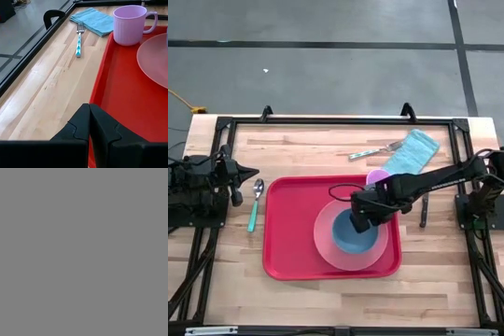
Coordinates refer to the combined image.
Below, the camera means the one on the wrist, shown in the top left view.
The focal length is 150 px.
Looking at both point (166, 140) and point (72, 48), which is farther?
point (72, 48)

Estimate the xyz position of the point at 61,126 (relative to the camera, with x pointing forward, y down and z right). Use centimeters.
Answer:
(30.7, 8.7, -4.8)

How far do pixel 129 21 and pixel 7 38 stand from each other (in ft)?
9.56

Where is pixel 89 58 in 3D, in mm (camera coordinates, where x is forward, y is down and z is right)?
(456, -78, 17)

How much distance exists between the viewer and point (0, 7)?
328.7cm

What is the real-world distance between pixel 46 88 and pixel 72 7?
530 millimetres

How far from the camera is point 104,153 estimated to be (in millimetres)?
68

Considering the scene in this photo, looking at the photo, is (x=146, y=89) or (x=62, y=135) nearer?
(x=62, y=135)

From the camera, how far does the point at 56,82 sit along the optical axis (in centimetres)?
40.0

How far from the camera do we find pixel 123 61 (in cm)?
41.9

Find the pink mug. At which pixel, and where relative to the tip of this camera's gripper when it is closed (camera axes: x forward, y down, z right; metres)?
(131,24), offset (0.297, -0.178, 0.120)

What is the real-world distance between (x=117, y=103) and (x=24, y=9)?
434.0 centimetres

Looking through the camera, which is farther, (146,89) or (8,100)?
(8,100)

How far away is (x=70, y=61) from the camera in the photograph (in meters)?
0.46

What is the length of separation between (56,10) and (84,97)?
0.47m

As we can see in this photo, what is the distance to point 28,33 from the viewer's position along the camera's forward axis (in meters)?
2.79

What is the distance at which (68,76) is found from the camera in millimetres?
411

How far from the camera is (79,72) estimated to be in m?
0.42
